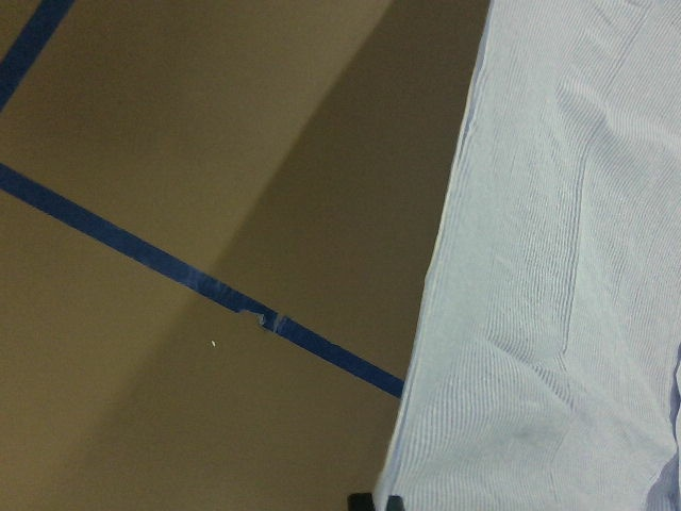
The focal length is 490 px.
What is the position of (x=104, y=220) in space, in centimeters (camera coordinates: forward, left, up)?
(22.7, 10.8, 1.7)

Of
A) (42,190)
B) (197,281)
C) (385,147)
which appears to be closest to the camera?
(42,190)

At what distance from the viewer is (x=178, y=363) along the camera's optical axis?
24.3cm

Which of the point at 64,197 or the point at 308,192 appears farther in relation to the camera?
the point at 308,192

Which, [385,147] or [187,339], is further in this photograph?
[385,147]

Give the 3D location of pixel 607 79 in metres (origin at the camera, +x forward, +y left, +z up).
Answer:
(0.298, -0.161, 0.108)

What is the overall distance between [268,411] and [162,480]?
0.198 ft

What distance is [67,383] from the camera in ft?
0.741

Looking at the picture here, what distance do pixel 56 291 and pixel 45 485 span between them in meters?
0.090

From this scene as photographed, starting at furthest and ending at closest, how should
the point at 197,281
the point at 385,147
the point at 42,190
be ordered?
the point at 385,147 → the point at 197,281 → the point at 42,190

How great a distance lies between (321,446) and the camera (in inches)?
10.65

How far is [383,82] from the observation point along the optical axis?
265 mm

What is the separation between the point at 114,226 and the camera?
0.228 metres

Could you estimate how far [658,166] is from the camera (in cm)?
31.4

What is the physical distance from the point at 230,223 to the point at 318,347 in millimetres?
82

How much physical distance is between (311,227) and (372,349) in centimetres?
7.8

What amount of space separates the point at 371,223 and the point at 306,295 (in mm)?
53

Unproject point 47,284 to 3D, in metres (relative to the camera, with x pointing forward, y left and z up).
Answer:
(0.220, 0.131, -0.012)

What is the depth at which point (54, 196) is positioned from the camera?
0.714ft

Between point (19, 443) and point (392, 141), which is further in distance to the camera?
point (392, 141)

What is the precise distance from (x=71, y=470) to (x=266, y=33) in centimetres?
22.7

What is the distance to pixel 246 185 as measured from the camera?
0.247 m

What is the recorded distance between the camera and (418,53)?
0.884 ft
